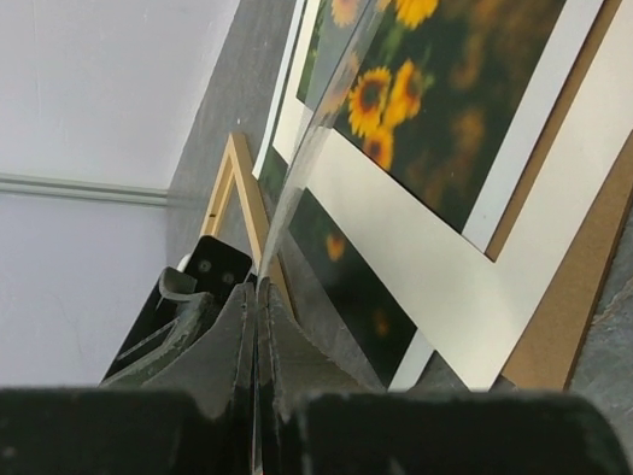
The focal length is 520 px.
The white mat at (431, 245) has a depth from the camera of 253 millimeters.
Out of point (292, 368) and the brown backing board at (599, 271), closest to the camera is point (292, 368).
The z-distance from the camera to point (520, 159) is 208 millimeters.
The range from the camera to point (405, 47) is 285 millimeters.
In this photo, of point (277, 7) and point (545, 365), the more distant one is point (277, 7).
